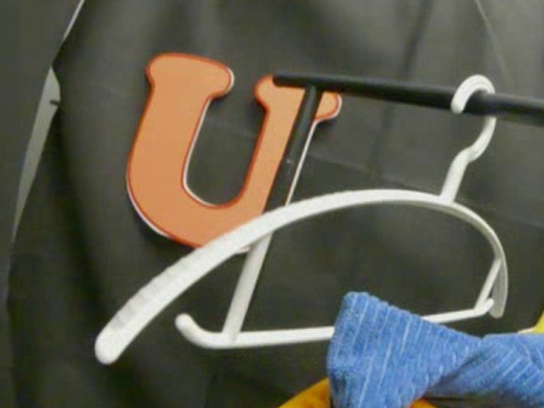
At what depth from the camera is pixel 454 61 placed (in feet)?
1.772

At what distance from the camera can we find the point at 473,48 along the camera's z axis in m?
0.530

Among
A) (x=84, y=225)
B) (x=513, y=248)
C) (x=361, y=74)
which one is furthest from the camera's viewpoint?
(x=84, y=225)

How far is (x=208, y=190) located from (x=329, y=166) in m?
0.177

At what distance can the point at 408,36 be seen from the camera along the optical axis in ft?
1.842

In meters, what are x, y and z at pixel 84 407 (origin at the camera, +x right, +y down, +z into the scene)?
(-0.378, 0.436, 0.738)

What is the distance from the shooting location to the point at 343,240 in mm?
564

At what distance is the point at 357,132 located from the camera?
22.54 inches

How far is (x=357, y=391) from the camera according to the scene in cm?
11.4

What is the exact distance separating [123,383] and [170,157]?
17.38 inches

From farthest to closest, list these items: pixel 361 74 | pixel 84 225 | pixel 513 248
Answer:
1. pixel 84 225
2. pixel 361 74
3. pixel 513 248

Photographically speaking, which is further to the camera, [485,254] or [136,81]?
[136,81]

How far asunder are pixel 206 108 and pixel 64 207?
310 mm

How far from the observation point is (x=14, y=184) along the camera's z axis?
0.640 metres

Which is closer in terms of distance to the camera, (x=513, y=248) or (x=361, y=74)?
(x=513, y=248)

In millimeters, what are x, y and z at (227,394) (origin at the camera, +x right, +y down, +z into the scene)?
(-77, 319, 620)

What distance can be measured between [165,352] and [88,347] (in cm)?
16.9

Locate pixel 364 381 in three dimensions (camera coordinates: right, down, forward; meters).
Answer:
(0.024, 0.057, 0.116)

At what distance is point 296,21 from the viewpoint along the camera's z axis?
0.602 meters

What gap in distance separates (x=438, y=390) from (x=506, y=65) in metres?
0.545

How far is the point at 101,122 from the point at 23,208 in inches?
9.30

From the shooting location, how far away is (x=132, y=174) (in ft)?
2.179

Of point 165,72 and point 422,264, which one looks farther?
point 165,72
